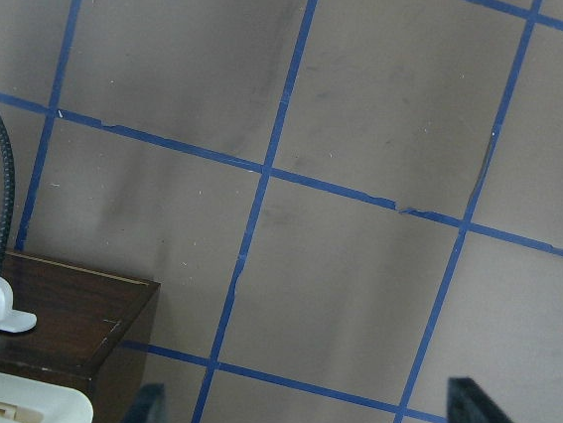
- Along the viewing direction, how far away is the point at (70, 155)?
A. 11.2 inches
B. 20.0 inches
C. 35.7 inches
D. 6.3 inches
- B
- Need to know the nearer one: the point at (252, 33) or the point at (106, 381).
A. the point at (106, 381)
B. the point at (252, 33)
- A
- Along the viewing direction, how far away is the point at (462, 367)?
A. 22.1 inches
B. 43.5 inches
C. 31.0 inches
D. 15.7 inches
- A
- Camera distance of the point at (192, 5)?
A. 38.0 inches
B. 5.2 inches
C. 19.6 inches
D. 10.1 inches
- C
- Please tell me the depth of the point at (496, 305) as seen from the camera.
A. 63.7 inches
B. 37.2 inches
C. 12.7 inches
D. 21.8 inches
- D
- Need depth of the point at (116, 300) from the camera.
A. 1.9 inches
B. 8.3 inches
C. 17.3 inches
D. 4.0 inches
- C
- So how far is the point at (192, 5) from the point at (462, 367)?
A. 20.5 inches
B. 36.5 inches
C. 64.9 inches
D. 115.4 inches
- A
